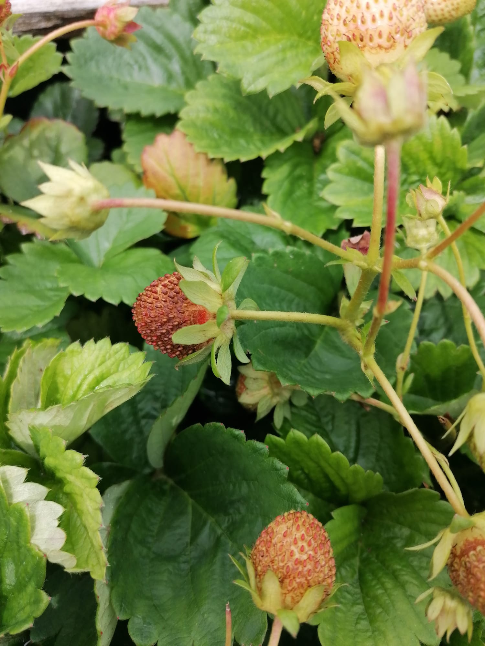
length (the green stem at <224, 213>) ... 65 mm.
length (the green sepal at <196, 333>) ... 13 mm.
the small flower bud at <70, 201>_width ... 21 mm.
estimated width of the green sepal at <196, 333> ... 5 mm.
